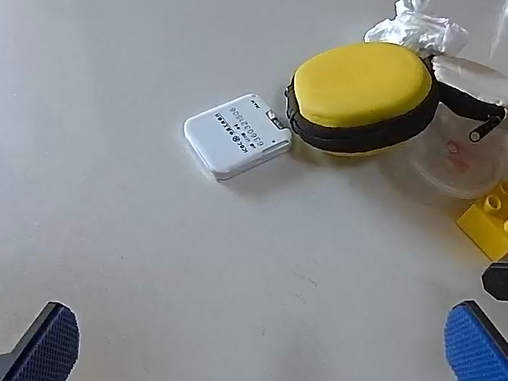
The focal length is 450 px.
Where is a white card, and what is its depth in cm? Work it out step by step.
Location: (230, 137)
Edges: (196, 154), (275, 116)
Apparent span = sqrt((275 - 196)^2 + (154 - 116)^2) = 88 px
True span: about 4.7 cm
Depth = focal length * true span / apparent span = 450 * 4.7 / 88 = 24.0 cm
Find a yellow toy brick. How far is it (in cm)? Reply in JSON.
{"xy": [502, 216], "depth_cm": 20.8}
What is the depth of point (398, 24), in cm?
27.9
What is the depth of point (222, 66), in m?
0.27
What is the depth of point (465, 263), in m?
0.21
